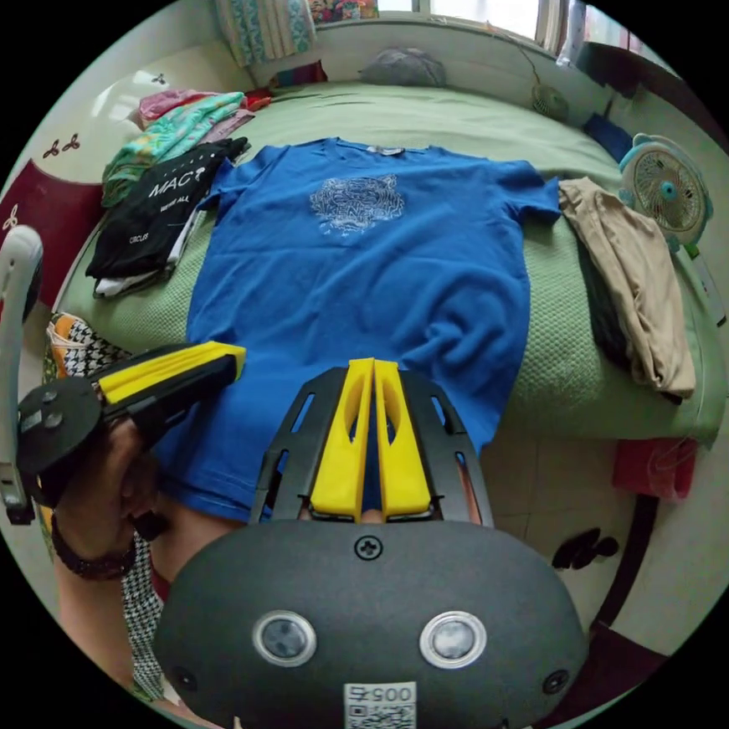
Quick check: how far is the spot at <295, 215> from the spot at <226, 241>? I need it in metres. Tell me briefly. Around 0.114 m.
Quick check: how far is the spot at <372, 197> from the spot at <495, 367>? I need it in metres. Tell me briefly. Around 0.271 m.
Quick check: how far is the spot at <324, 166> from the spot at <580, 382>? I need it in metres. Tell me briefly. Around 0.493 m.
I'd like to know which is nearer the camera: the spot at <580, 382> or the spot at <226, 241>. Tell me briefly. the spot at <580, 382>
